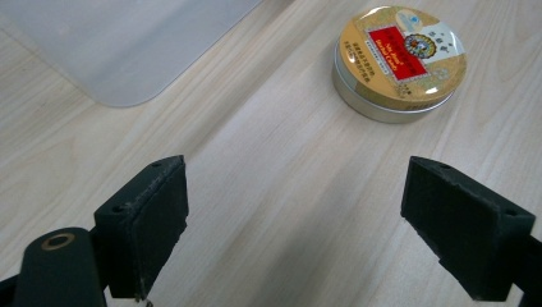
(1) Which has the lower depth value, point (x=418, y=200) or point (x=320, y=101)?
Solution: point (x=418, y=200)
(2) hey which is further back, point (x=26, y=97) or point (x=281, y=271)
Solution: point (x=26, y=97)
(3) Say the depth of point (x=488, y=264). Report lengths in cm.
Solution: approx. 6.4 centimeters
(4) What's the camera's distance to point (x=312, y=256)? Report lengths in cm.
Solution: approx. 13.3 centimeters
(5) Any idea how far point (x=320, y=101) is from point (x=488, y=264)? Report lengths in cm.
Solution: approx. 12.0 centimeters
(6) Using depth, how far is point (x=281, y=271) from point (x=26, y=97)? Report lengths in cm.
Solution: approx. 18.2 centimeters
(7) Camera-to-point (x=413, y=292) range? Report lengths in cm.
Solution: approx. 12.7 centimeters
